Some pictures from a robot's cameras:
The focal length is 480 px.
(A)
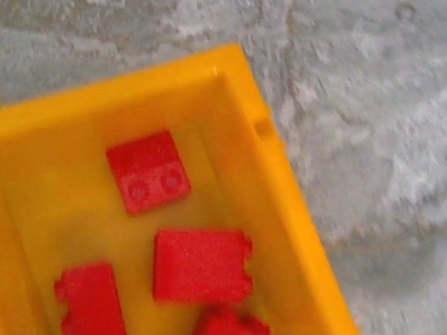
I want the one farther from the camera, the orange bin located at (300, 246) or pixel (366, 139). Pixel (366, 139)
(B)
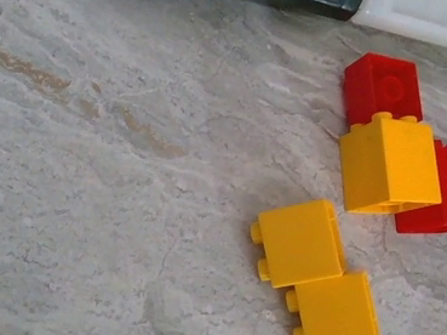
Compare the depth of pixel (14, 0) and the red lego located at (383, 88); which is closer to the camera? Pixel (14, 0)
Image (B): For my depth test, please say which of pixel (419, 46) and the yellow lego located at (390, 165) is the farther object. Pixel (419, 46)
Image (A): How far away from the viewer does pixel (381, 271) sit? About 10.1 in
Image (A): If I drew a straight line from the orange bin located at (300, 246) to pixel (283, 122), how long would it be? About 4.2 in
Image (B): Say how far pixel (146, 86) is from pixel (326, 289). About 4.5 in
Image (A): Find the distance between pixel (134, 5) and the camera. About 10.2 in
